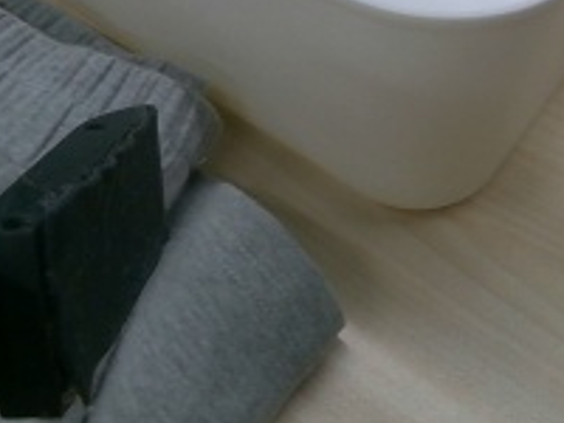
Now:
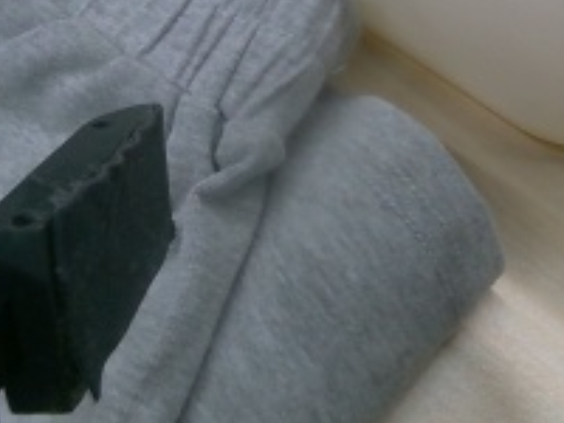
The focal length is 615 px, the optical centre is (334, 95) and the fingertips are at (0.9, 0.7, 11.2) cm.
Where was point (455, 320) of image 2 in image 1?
[300, 370]
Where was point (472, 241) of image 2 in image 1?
[309, 302]
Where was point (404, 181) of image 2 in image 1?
[247, 258]
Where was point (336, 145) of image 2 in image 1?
[196, 229]
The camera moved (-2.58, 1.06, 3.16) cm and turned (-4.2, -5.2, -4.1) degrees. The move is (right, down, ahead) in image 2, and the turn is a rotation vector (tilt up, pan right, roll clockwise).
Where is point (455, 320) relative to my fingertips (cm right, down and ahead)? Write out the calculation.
In image 1: (300, 370)
Lens distortion: small
Corrected for the turn = (300, 370) rotated by (4.2, 5.2, 4.1) degrees = (339, 316)
Shift in x = 339 - 455 = -116 px
Pixels from centre = 339 - 334 = 5 px
Depth = (focal length · move right - pixels from centre · move ahead) / shift = (615 · (-2.58) - 5 · 3.16) / (-116) = (-1586.7 - 15.8) / (-116) = -1602.5 / (-116) = 13.8 cm
Right of the camera = (x - centre x) · depth / focal length = (455 - 334) · 13.8 / 615 = 2.7 cm
Down from the camera = (y - centre y) · depth / focal length = (320 - 95) · 13.8 / 615 = 5.0 cm
From the fingertips = (right, down, depth) - fingertips = (2.7, 5.0, 13.8) - (0.9, 0.7, 11.2) = (1.8, 4.3, 2.6) cm
Between the fingers? no
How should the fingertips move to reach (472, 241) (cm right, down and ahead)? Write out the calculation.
In image 1: (309, 302)
Lens distortion: small
Corrected for the turn = (309, 302) rotated by (4.2, 5.2, 4.1) degrees = (352, 253)
Shift in x = 352 - 472 = -120 px
Pixels from centre = 352 - 334 = 18 px
Depth = (focal length · move right - pixels from centre · move ahead) / shift = (615 · (-2.58) - 18 · 3.16) / (-120) = (-1586.7 - 56.88) / (-120) = -1643.58 / (-120) = 13.7 cm
Right of the camera = (x - centre x) · depth / focal length = (472 - 334) · 13.7 / 615 = 3.1 cm
Down from the camera = (y - centre y) · depth / focal length = (241 - 95) · 13.7 / 615 = 3.3 cm
From the fingertips = (right, down, depth) - fingertips = (3.1, 3.3, 13.7) - (0.9, 0.7, 11.2) = (2.2, 2.6, 2.5) cm
Between the fingers? no
